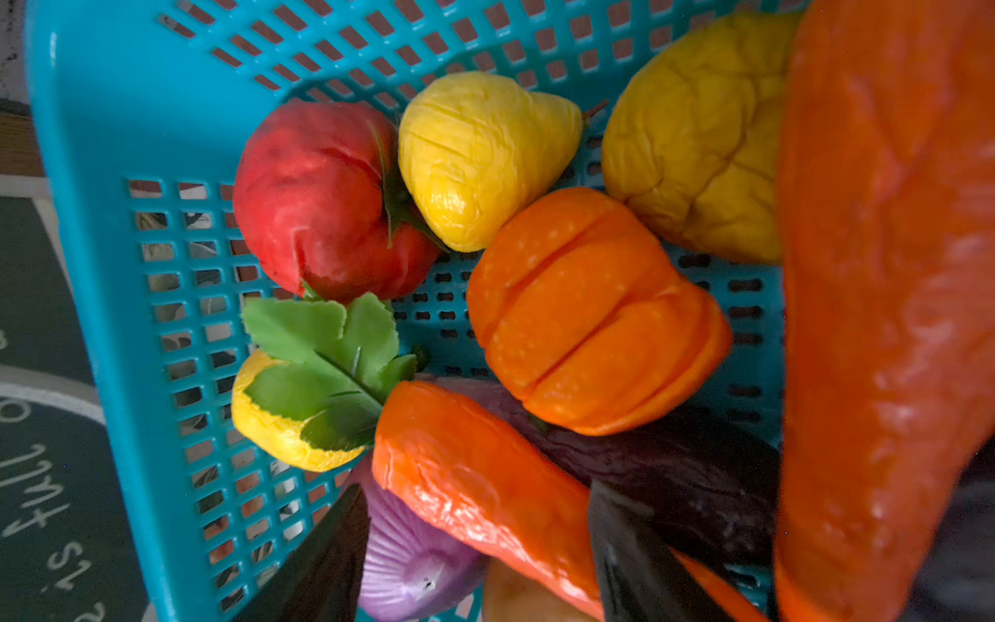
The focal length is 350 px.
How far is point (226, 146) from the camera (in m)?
0.15
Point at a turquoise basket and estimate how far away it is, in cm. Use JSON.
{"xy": [157, 79], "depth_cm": 12.0}
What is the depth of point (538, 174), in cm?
11.6
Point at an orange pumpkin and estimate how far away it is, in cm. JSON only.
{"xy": [602, 338], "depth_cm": 8.8}
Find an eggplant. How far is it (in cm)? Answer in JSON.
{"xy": [689, 465], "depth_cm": 9.7}
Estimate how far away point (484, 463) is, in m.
0.09
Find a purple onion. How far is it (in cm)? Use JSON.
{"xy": [423, 571], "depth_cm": 11.8}
